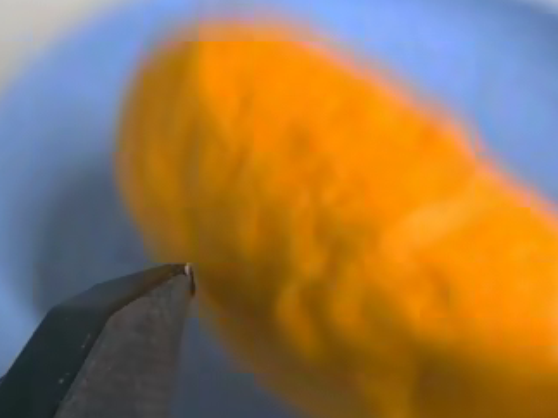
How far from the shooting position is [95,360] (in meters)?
0.072

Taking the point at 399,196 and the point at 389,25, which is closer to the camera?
the point at 399,196

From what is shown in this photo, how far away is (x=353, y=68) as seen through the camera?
0.112 meters

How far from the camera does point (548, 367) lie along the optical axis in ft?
0.264

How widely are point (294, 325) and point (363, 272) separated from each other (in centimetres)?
1.3

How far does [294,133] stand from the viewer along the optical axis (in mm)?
99

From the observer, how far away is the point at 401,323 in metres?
0.086

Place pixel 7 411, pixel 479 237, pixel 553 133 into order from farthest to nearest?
pixel 553 133, pixel 479 237, pixel 7 411

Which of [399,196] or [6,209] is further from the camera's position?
[6,209]

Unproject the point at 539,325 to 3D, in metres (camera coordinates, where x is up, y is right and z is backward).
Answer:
(-0.015, 0.032, -0.082)

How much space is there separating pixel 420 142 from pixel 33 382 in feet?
0.198

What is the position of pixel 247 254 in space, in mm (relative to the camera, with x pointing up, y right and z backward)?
(-7, -4, -99)

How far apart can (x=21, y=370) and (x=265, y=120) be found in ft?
0.158

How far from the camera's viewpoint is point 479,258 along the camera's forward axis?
87 mm

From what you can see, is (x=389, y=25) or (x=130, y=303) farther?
(x=389, y=25)

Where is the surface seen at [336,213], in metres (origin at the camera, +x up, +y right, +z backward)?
(-0.001, 0.008, -0.093)

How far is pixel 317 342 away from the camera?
9.1 centimetres

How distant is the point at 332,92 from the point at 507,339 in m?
0.045

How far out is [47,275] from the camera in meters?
0.143

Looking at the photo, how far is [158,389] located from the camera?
89 millimetres

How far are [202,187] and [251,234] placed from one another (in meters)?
0.011

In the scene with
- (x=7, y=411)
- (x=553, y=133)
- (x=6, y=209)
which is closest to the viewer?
(x=7, y=411)
